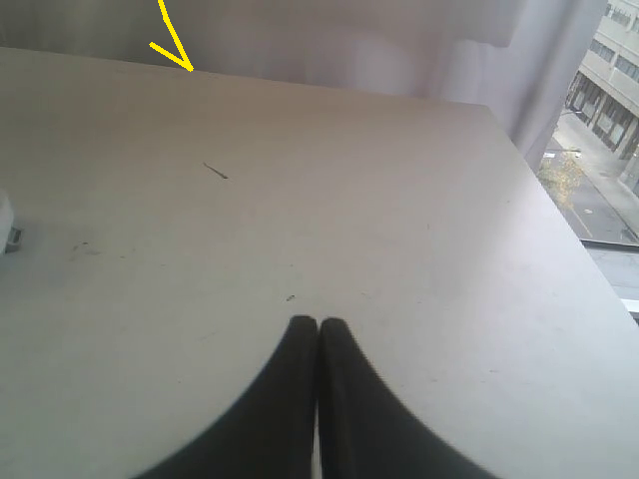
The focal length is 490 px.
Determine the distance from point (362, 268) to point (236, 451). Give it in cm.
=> The distance from point (362, 268) to point (236, 451) is 31.3 centimetres.
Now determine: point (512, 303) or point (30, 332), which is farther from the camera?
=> Between point (30, 332) and point (512, 303), the one that lies farther from the camera is point (512, 303).
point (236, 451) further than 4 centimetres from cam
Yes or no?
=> yes
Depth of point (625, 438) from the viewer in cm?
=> The camera is separated from point (625, 438) by 27.6 centimetres.
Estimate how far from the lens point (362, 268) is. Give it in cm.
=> Point (362, 268) sits 37.3 centimetres from the camera.
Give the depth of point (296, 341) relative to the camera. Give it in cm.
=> Looking through the camera, point (296, 341) is about 10.1 centimetres away.
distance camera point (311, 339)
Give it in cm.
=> The depth of point (311, 339) is 10.3 centimetres.
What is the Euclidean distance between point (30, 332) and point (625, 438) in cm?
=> In the real scene, point (30, 332) and point (625, 438) are separated by 35.0 centimetres, point to point.
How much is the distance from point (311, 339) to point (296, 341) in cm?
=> Point (311, 339) and point (296, 341) sit about 0.3 centimetres from each other.
